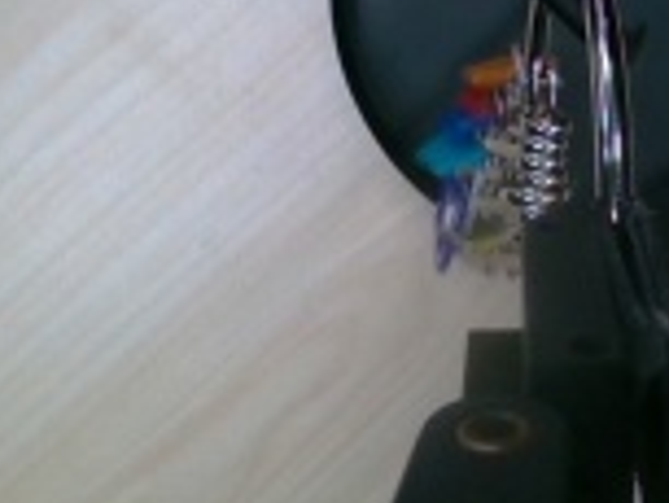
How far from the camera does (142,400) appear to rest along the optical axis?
1.083 ft

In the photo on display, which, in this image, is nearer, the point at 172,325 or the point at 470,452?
the point at 470,452

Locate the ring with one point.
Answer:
[596, 24]

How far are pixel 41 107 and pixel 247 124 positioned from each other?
0.203 feet

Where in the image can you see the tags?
[470,155]

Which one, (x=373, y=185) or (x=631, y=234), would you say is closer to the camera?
(x=631, y=234)

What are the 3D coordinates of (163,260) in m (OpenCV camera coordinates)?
(-0.052, 0.003, 0.318)

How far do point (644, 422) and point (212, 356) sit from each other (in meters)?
0.253

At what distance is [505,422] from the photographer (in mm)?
74

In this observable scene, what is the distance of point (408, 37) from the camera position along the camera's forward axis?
0.289 m

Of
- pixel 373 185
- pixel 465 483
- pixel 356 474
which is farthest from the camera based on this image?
pixel 356 474

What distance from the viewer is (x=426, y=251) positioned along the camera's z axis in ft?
1.003

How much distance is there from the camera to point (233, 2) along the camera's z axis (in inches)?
11.62

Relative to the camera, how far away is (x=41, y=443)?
33.8 centimetres

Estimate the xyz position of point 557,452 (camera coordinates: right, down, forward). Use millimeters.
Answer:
(16, 15, 69)

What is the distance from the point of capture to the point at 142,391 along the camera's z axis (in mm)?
329

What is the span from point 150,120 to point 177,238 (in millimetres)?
38

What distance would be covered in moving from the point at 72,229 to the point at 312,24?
10.0cm

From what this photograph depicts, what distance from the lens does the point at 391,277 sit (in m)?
0.310
